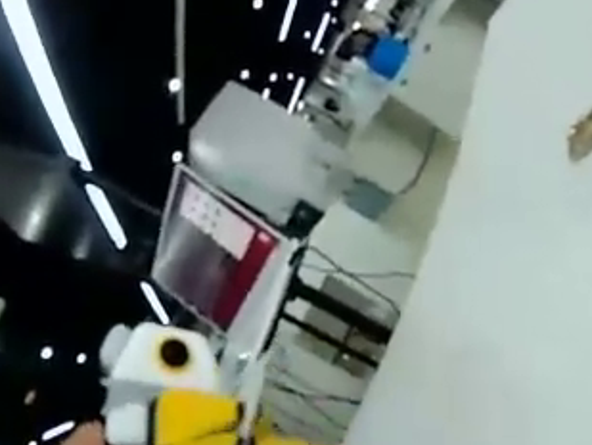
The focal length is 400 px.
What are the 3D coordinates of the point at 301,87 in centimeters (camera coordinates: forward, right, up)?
(557.2, 11.4, 194.7)

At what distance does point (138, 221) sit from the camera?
473.9 cm

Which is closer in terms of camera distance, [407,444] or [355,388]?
[407,444]

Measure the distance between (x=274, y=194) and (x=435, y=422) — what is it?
4513 millimetres

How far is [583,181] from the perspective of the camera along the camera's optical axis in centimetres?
31.4

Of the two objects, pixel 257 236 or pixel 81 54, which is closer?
pixel 257 236

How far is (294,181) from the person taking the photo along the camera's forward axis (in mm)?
4615

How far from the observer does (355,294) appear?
2034mm

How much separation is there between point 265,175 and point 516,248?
14.151 feet

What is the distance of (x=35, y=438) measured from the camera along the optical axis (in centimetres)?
395.5

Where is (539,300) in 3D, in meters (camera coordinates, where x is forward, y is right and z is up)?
(0.300, 0.214, -0.061)

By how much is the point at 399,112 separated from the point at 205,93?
2453mm

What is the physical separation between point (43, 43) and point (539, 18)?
7.151 feet

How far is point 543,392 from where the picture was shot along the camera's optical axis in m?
0.232

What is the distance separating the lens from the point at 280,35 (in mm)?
5162

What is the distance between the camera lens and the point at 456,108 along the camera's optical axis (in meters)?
2.712

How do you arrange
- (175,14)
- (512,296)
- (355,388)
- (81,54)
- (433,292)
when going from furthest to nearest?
(175,14), (81,54), (355,388), (433,292), (512,296)

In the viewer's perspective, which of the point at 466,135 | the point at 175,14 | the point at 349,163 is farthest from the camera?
the point at 349,163

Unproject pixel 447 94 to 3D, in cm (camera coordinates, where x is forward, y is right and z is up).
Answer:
(266.6, 110.5, 92.8)

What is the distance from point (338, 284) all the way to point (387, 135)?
7.040 feet

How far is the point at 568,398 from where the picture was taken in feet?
0.674

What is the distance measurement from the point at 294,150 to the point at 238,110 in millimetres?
904

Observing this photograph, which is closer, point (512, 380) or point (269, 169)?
point (512, 380)
